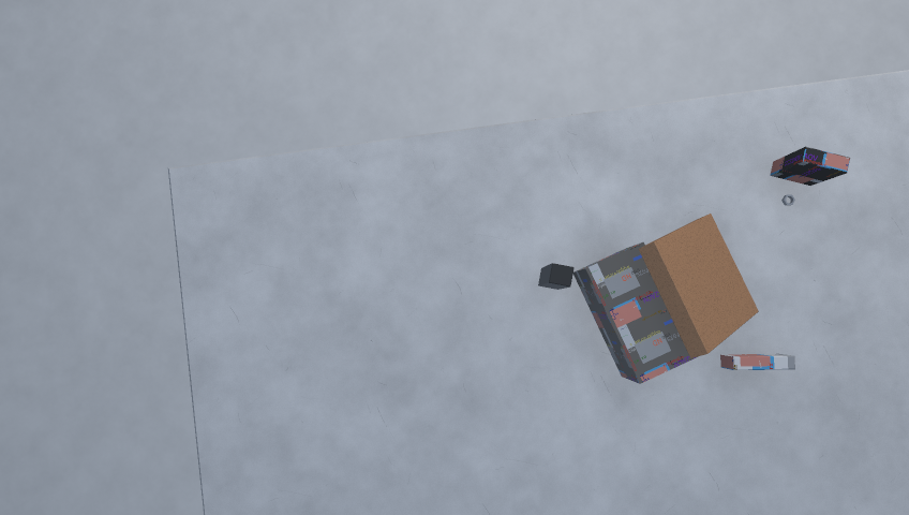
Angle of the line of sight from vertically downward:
4°
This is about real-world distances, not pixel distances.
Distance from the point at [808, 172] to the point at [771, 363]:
17.9cm
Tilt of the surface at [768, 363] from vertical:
90°
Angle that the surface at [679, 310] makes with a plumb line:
41°
